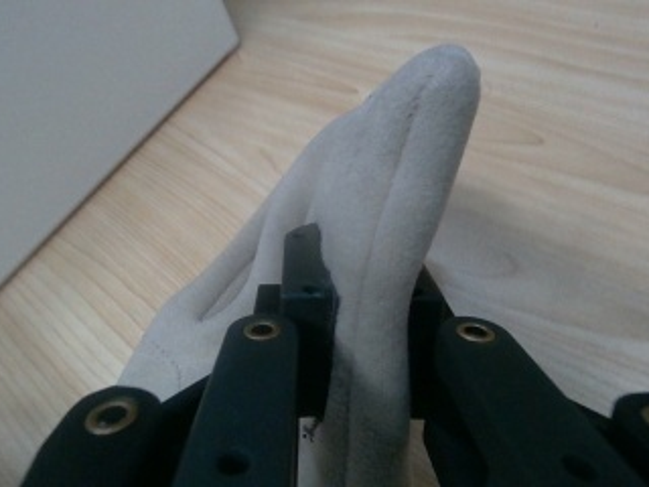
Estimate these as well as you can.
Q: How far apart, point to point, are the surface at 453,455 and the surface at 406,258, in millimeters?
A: 32mm
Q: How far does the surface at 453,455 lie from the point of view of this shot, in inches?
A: 2.6in
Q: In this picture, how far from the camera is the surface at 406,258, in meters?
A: 0.079m
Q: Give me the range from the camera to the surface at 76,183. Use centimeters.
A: 23.9cm
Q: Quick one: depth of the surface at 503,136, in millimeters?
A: 206mm
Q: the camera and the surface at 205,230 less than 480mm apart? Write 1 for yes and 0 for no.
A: 1
